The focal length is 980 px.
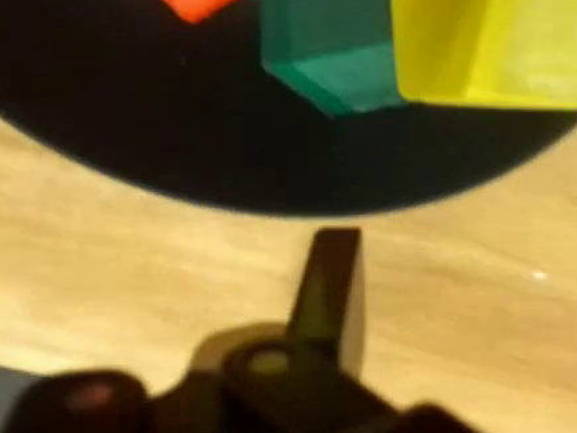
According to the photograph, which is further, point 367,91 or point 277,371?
point 367,91

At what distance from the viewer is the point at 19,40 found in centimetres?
23.7

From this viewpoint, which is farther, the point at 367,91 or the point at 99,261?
the point at 99,261

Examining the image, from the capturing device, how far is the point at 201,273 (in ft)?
1.256

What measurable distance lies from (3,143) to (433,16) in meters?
0.196

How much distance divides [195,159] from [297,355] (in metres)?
0.134

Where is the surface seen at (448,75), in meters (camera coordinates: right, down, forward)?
(0.031, -0.028, 0.189)

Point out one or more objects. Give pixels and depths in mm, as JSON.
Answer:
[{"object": "yellow block", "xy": [524, 24], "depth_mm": 179}, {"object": "green block", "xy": [336, 32], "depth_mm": 231}]

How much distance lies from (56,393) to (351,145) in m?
0.146

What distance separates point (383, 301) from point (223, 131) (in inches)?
5.86

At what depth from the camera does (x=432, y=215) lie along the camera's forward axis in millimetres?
339

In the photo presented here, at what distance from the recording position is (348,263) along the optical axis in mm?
141

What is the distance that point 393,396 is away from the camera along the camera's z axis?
427 millimetres

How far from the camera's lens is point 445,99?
0.623 feet

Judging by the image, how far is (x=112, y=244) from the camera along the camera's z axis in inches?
14.90

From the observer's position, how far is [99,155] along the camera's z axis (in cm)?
23.6

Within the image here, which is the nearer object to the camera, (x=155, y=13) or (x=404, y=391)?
(x=155, y=13)

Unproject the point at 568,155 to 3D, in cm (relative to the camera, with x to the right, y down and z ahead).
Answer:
(9.1, -2.0, 30.8)
